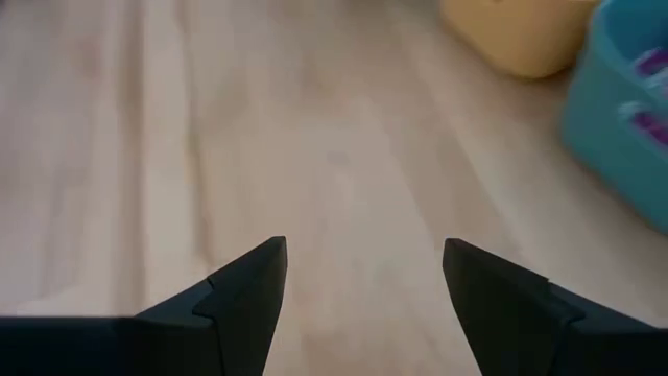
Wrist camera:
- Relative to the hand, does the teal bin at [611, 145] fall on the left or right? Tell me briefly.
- Right!
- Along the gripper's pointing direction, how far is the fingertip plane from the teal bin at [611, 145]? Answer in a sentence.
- That'd be 84 mm.
